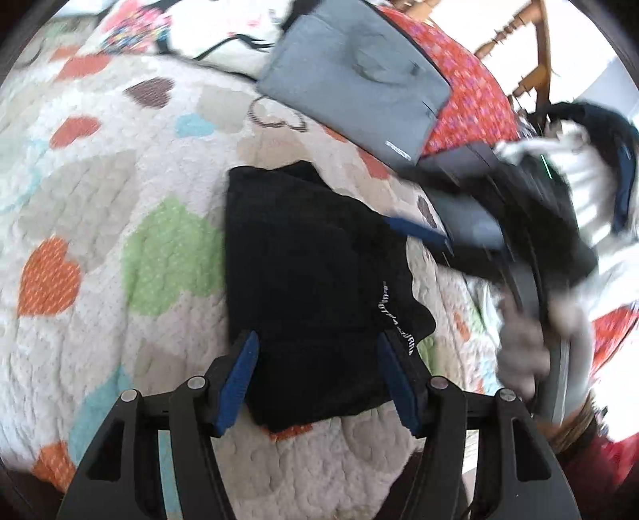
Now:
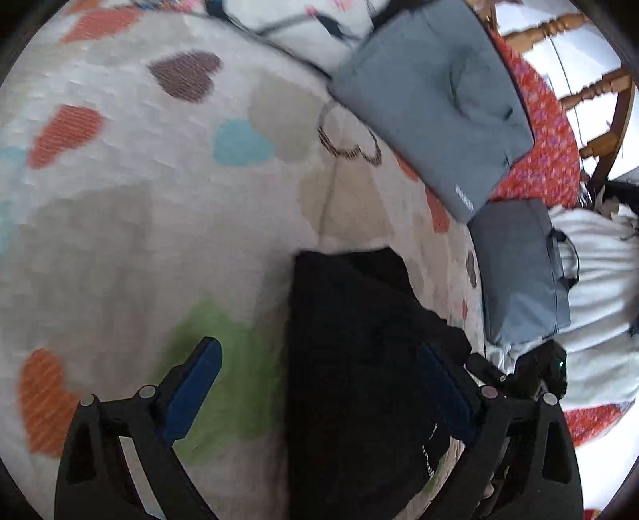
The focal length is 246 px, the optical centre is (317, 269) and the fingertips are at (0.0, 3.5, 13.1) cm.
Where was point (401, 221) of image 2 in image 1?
[328, 163]
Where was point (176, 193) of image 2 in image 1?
[152, 153]
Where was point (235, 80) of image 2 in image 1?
[184, 92]
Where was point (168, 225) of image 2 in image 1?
[148, 169]
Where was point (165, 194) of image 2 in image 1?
[145, 154]
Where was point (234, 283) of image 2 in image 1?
[192, 193]
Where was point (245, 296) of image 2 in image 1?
[199, 200]
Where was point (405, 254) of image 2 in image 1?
[335, 184]
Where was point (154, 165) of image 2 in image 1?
[136, 141]
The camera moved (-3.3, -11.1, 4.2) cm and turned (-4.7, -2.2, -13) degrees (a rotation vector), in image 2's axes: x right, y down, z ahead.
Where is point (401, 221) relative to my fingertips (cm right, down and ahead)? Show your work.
Match in image 1: (328, 163)
Lens distortion: small
Corrected for the turn = (328, 163) rotated by (4.7, 2.2, 13) degrees = (365, 144)
Shift in y = 144 - 221 = -77 px
Pixels from centre = 144 - 269 = -125 px
Depth = (focal length * move down - pixels from centre * move ahead) / shift = (246 * (-11.1) - (-125) * 4.2) / (-77) = (-2730.6 - (-525)) / (-77) = -2205.6 / (-77) = 28.6 cm
Right of the camera: about 10.2 cm
Down from the camera: about -5.9 cm
From the fingertips = (right, down, depth) - fingertips = (10.2, -5.9, 28.6) - (0.0, 3.5, 13.1) = (10.2, -9.4, 15.5) cm
If I closed now, would that point be between the fingertips? no
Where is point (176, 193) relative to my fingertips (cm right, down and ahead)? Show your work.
Match in image 1: (152, 153)
Lens distortion: too large to triangulate
Depth by eye: about 13.3 cm
Right of the camera: about -9.0 cm
Down from the camera: about -4.9 cm
From the fingertips = (right, down, depth) - fingertips = (-9.0, -4.9, 13.3) - (0.0, 3.5, 13.1) = (-9.0, -8.4, 0.2) cm
If I closed now, would that point be between the fingertips? no
